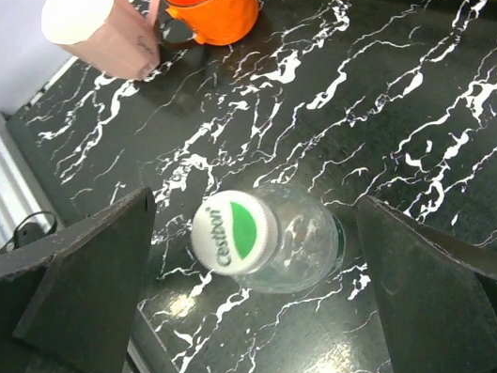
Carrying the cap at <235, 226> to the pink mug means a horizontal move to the left in the frame.
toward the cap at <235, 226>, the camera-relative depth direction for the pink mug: closer
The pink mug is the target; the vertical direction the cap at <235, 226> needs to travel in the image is up.
